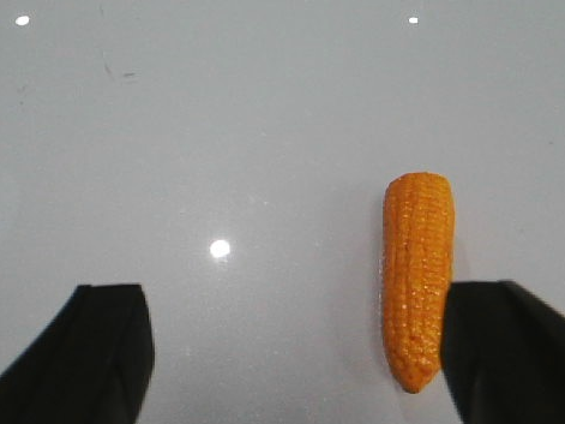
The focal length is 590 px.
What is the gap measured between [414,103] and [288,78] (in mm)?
107

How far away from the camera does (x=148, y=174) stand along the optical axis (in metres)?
0.443

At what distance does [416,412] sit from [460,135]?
0.209 m

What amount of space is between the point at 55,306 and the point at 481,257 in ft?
0.901

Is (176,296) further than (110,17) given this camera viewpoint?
No

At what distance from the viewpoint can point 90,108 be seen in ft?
1.601

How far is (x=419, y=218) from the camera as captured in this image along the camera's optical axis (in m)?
0.355

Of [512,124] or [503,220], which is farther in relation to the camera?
[512,124]

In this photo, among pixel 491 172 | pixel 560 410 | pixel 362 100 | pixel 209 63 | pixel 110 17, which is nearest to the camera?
pixel 560 410

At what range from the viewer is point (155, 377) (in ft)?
1.167

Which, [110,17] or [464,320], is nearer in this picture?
[464,320]

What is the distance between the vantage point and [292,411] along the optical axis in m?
0.340

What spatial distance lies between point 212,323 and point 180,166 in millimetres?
131

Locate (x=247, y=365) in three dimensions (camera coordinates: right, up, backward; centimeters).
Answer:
(-2.0, -9.0, -35.6)

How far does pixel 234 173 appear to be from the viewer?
439mm

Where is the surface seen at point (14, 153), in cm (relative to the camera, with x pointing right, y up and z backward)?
(-21.0, 4.6, -46.5)

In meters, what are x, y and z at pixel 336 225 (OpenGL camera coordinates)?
(0.037, -0.009, -0.407)

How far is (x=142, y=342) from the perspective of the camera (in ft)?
0.348

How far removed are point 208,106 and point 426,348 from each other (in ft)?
0.871

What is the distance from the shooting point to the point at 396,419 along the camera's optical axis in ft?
1.096

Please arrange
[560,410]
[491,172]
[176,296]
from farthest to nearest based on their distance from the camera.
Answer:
1. [491,172]
2. [176,296]
3. [560,410]

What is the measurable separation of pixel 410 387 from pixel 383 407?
0.027 m

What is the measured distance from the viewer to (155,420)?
0.342 metres
